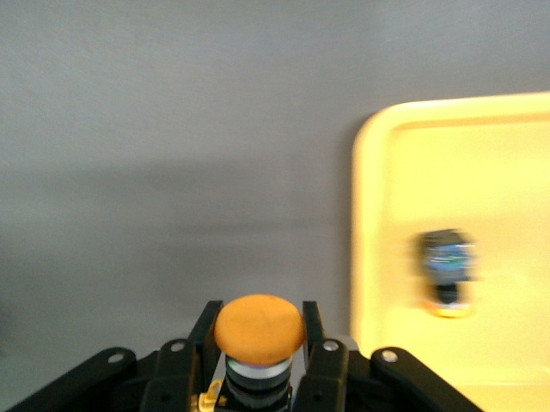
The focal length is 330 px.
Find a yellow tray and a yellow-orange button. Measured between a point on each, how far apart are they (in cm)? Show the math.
Yellow tray: at (462, 163), depth ≈ 27.8 cm
Yellow-orange button: at (259, 330), depth ≈ 12.6 cm
Gap in the image plane ≈ 18.3 cm
Depth gap = 27.8 − 12.6 = 15.2 cm
Total distance = √(gap in the image plane² + depth gap²) = √(18.3² + 15.2²) = 23.8 cm
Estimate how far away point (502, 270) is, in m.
0.31
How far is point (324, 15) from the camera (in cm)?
24.8
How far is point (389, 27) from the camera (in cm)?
24.8
